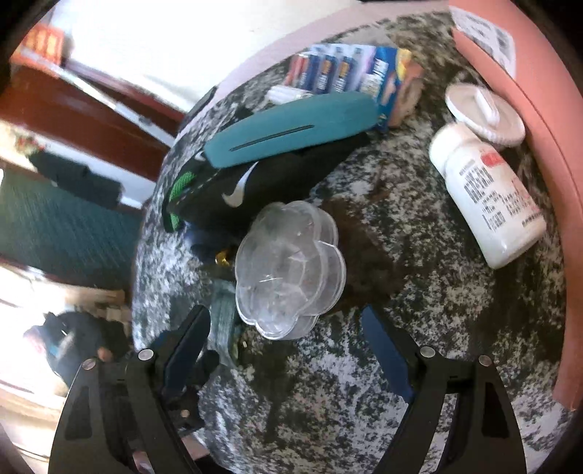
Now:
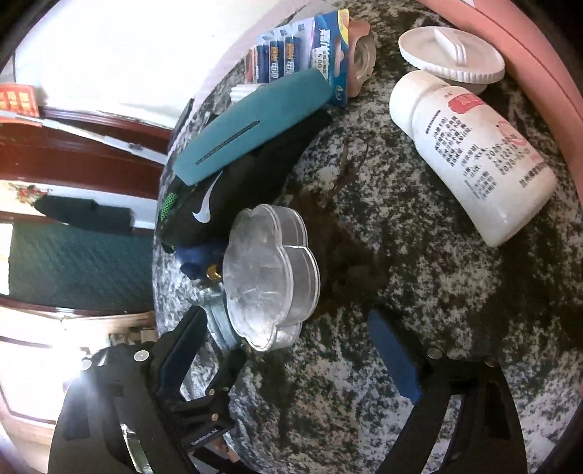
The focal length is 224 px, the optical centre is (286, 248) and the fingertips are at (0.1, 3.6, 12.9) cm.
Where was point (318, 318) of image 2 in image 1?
[331, 314]
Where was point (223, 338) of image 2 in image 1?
[218, 327]
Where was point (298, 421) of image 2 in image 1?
[291, 415]
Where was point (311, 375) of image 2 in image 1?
[315, 369]
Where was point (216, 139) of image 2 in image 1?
[261, 132]
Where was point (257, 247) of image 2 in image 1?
[286, 239]
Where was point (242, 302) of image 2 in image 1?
[257, 291]
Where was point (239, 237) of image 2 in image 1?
[264, 228]
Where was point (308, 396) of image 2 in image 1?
[308, 390]
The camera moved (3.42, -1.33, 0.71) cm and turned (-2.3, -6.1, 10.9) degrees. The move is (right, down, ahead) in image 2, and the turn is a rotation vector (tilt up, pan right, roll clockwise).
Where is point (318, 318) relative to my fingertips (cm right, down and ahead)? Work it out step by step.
Same point in image 1: (331, 314)
Lens distortion: small
With the camera's turn undone = (331, 314) rotated by (2.3, 6.1, -10.9) degrees = (367, 294)
Disparity in x = 367 - 318 = 49 px
Pixels from centre = 367 - 286 = 81 px
Depth = (focal length × move right - pixels from centre × move ahead) / disparity = (224 × 3.42 - 81 × 0.71) / 49 = (766.08 - 57.51) / 49 = 708.57 / 49 = 14.5 cm
Right of the camera ≈ 2.1 cm
Down from the camera ≈ 4.7 cm
From the fingertips = (right, down, depth) - fingertips = (2.1, 4.7, 14.5) - (0.1, 3.6, 12.9) = (2.0, 1.1, 1.6) cm
Between the fingers? maybe
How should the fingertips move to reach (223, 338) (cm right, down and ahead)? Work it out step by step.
Same point in image 1: (218, 327)
Lens distortion: small
With the camera's turn undone = (218, 327) rotated by (2.3, 6.1, -10.9) degrees = (259, 324)
Disparity in x = 259 - 223 = 36 px
Pixels from centre = 259 - 286 = -27 px
Depth = (focal length × move right - pixels from centre × move ahead) / disparity = (224 × 3.42 - (-27) × 0.71) / 36 = (766.08 - (-19.17)) / 36 = 785.25 / 36 = 21.8 cm
Right of the camera ≈ -6.7 cm
Down from the camera ≈ 9.6 cm
From the fingertips = (right, down, depth) - fingertips = (-6.7, 9.6, 21.8) - (0.1, 3.6, 12.9) = (-6.8, 6.0, 8.9) cm
Between the fingers? no
